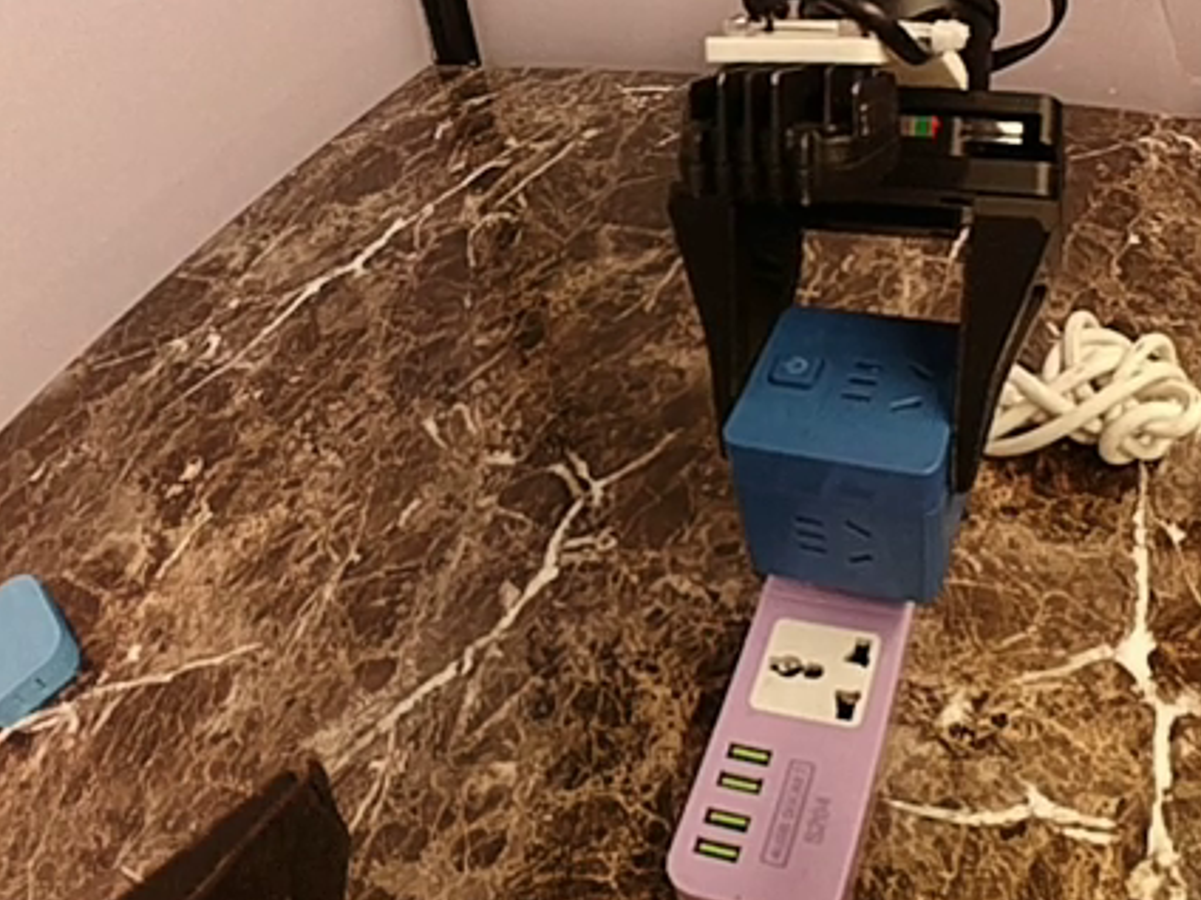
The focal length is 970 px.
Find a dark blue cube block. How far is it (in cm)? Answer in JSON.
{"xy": [842, 414], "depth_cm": 25.4}
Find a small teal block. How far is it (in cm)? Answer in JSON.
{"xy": [18, 655], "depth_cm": 31.7}
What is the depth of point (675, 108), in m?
0.668
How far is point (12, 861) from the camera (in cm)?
25.7
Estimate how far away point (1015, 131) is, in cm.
23.0
